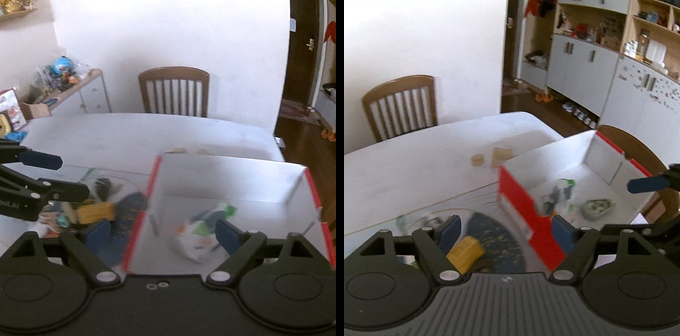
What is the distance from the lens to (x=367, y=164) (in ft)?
1.448

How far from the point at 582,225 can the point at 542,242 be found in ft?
0.422

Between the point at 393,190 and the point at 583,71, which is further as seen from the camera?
the point at 583,71

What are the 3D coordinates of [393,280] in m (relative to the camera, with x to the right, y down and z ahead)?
(-0.040, 0.038, 0.048)

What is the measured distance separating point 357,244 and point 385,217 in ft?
0.309

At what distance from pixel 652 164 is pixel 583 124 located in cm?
182.4

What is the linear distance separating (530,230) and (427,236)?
256mm

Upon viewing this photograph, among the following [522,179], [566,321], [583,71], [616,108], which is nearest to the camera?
[566,321]

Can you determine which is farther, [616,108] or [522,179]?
[616,108]

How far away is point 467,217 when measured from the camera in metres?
0.372

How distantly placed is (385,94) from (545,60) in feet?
7.535

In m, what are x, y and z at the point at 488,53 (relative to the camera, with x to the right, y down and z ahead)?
(-0.158, -0.784, 1.147)

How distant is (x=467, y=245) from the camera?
0.960 feet

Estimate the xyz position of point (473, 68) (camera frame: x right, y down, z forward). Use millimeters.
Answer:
(-260, -676, 1169)

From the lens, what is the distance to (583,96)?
83.41 inches

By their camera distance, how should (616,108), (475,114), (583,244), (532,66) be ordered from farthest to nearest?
(532,66)
(616,108)
(475,114)
(583,244)

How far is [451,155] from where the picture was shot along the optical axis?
498 millimetres

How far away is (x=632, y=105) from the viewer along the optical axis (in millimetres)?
1601

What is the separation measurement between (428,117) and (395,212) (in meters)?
0.948

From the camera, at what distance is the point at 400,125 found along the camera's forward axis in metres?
1.078

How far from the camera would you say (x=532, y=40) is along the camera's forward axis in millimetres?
2611

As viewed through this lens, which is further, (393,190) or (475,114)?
(475,114)

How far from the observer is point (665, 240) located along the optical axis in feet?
0.363
